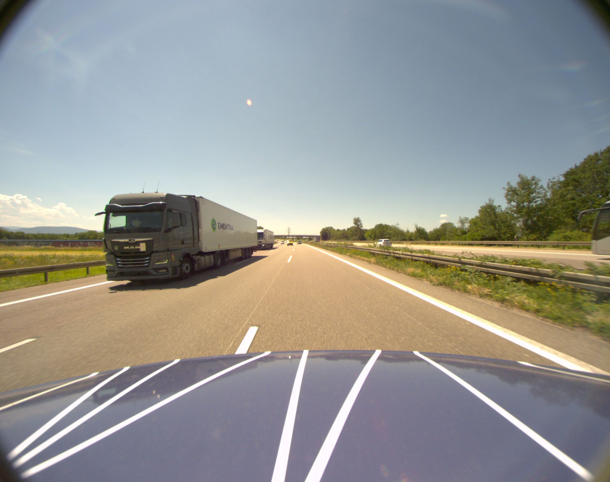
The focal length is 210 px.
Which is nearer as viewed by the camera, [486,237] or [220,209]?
[220,209]

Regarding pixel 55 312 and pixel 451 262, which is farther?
pixel 451 262

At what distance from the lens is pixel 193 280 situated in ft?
32.7

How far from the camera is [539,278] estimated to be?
15.9ft

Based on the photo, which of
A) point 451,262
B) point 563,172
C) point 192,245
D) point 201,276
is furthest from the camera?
point 563,172

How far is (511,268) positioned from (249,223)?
61.7ft

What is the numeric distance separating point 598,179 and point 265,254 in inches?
2221

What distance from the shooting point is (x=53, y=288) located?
30.0 feet

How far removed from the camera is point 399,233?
61.2 m

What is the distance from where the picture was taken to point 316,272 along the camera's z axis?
10.8 m

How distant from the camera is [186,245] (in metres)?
9.54

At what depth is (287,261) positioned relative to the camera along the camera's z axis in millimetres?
17366

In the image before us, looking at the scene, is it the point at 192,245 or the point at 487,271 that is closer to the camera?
the point at 487,271

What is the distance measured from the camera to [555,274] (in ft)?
17.0

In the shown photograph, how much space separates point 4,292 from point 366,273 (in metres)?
15.8

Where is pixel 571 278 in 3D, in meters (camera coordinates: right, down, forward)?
(5.54, 0.73, 4.47)

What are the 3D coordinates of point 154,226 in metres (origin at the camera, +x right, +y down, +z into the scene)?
(-7.27, -0.79, 10.29)

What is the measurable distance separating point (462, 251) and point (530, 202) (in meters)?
15.1

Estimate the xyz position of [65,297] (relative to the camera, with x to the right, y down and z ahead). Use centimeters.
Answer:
(-839, 187, 747)

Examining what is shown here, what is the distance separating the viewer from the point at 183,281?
9425 mm

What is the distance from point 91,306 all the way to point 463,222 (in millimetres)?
53314

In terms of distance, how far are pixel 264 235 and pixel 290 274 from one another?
3007 cm

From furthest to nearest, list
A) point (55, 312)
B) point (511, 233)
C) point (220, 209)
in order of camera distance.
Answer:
point (511, 233)
point (220, 209)
point (55, 312)
